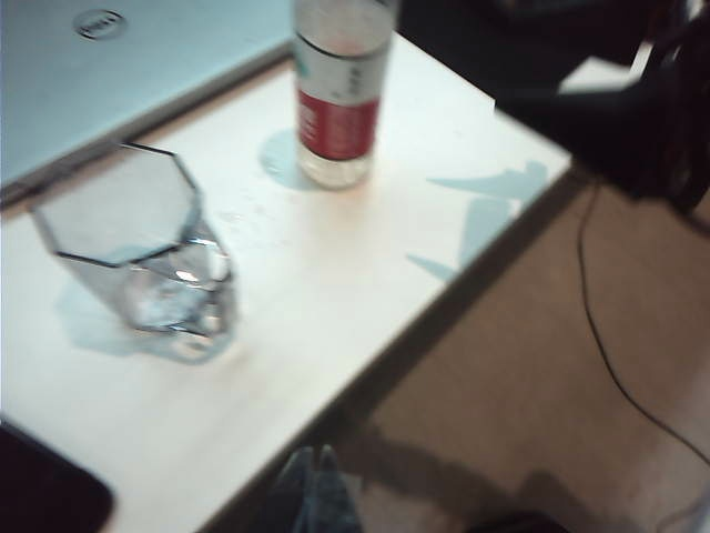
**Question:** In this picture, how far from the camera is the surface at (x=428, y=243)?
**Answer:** 0.398 m.

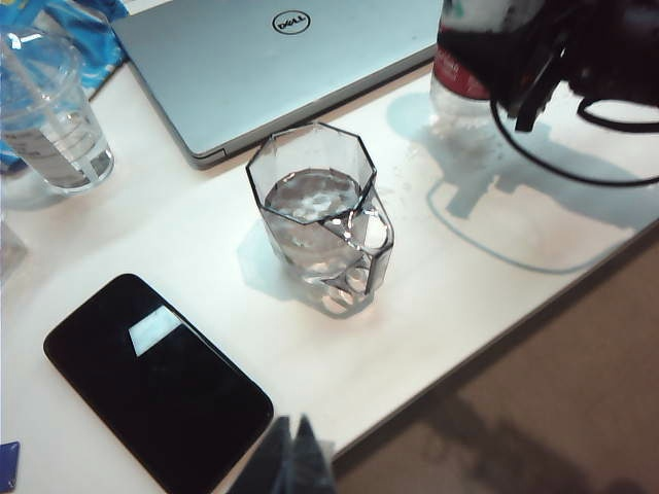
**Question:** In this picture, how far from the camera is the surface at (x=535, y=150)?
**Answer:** 0.429 m.

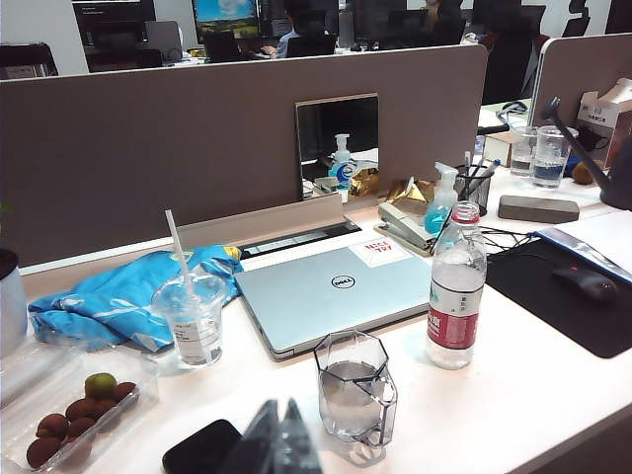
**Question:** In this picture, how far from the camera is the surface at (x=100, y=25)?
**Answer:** 3.663 m.

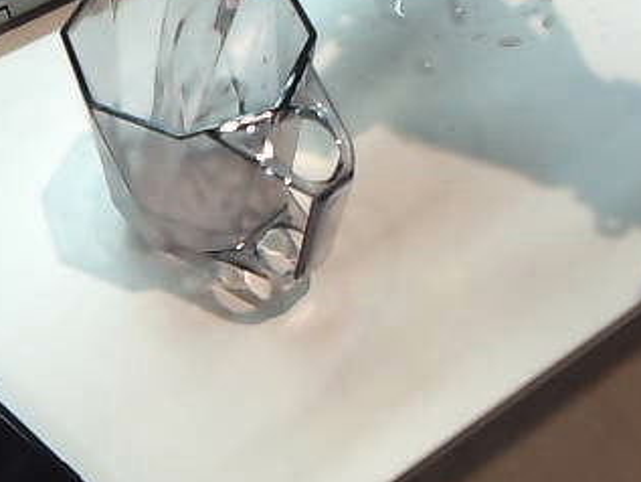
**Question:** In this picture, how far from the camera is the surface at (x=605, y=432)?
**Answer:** 1.134 m.

